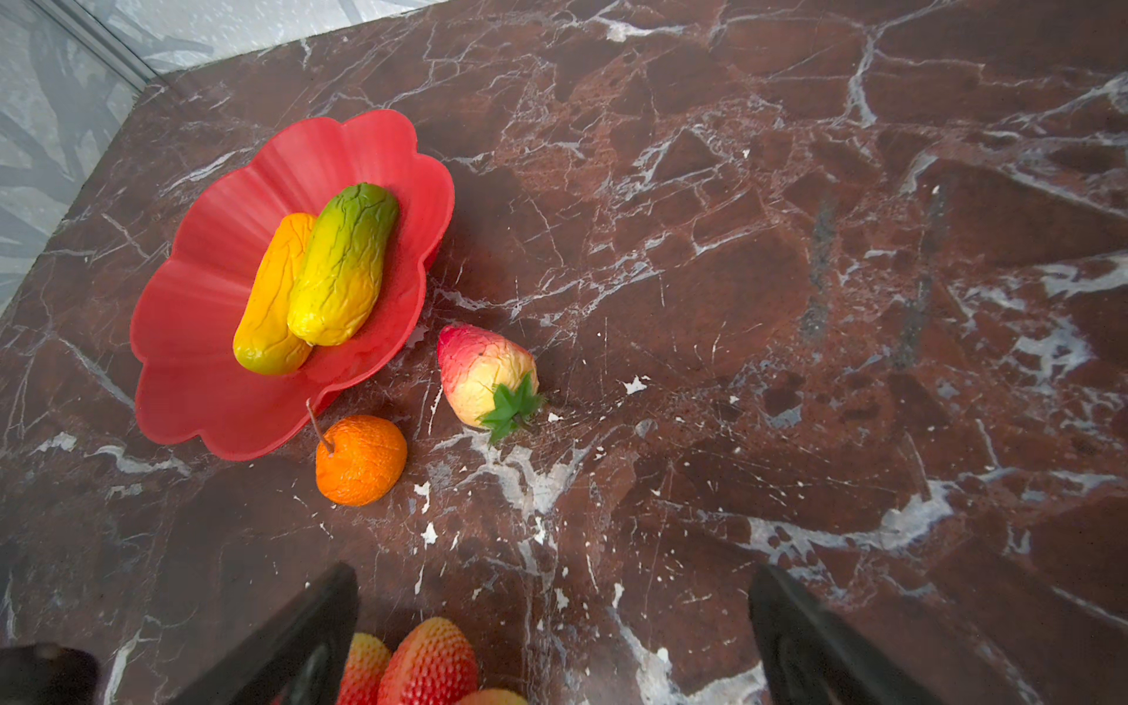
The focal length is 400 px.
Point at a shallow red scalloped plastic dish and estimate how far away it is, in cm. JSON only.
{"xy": [201, 398], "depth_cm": 27.2}
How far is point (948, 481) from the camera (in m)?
0.18
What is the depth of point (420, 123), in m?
0.37
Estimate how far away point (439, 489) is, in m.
0.24
